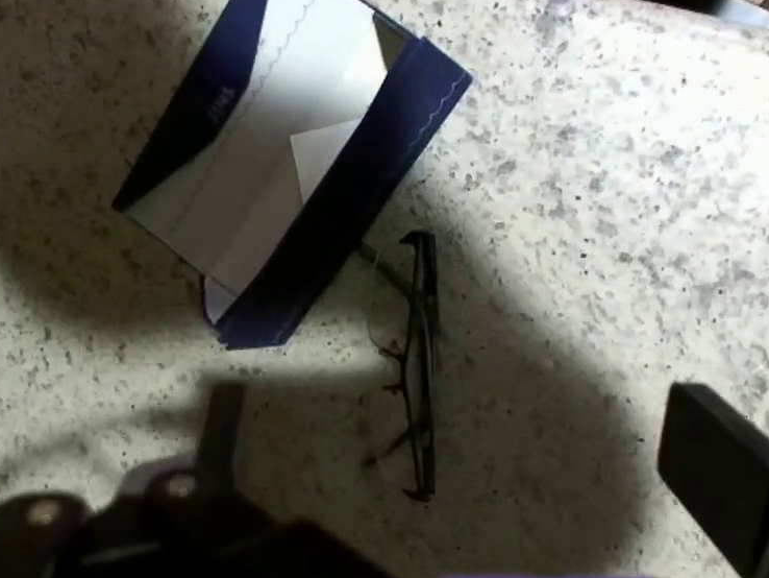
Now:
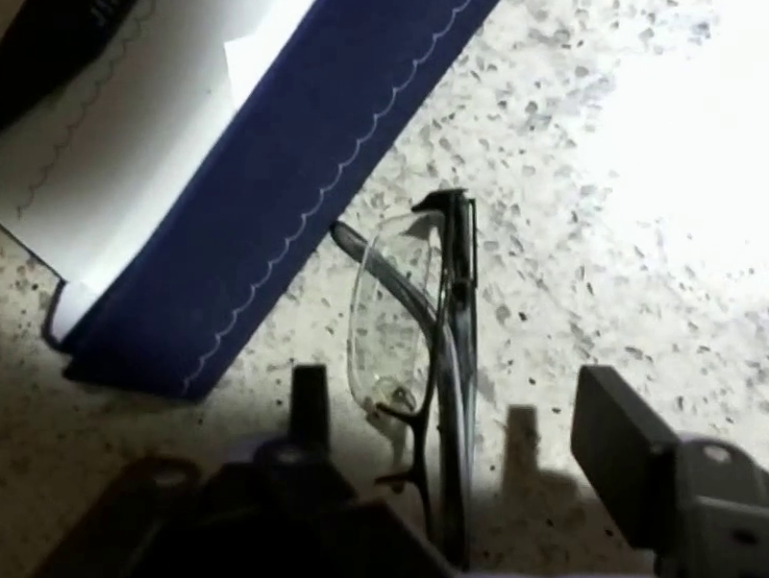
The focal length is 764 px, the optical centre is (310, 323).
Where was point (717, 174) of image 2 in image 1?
[569, 218]
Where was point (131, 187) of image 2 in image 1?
[238, 219]
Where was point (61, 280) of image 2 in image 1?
[201, 274]
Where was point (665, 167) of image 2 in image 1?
[541, 213]
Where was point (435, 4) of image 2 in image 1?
[408, 133]
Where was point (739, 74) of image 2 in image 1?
[582, 161]
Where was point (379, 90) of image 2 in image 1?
[379, 178]
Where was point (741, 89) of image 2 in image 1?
[583, 170]
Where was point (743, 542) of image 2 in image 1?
on the gripper
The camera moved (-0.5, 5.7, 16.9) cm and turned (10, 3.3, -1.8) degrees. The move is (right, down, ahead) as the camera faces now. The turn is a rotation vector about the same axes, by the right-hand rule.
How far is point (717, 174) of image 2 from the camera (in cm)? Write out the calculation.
Match in image 1: (569, 218)
Lens distortion: small
With the camera's turn undone = (569, 218) rotated by (-10, -3.3, 1.8) degrees = (520, 360)
Shift in x = 520 − 717 = -197 px
Pixels from centre = 520 − 310 = 210 px
Depth = (focal length × move right − pixels from centre × move ahead) ÷ shift = (764 × (-0.5) − 210 × 16.9) ÷ (-197) = (-382 − 3549) ÷ (-197) = -3931 ÷ (-197) = 20.0 cm
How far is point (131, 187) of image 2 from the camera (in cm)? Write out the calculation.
Match in image 1: (238, 219)
Lens distortion: small
With the camera's turn undone = (238, 219) rotated by (-10, -3.3, 1.8) degrees = (195, 350)
Shift in y = 350 − 187 = 163 px
Pixels from centre = 350 − 323 = 27 px
Depth = (focal length × move down − pixels from centre × move ahead) ÷ shift = (764 × 5.7 − 27 × 16.9) ÷ 163 = (4354.8 − 456.3) ÷ 163 = 3898.5 ÷ 163 = 23.9 cm
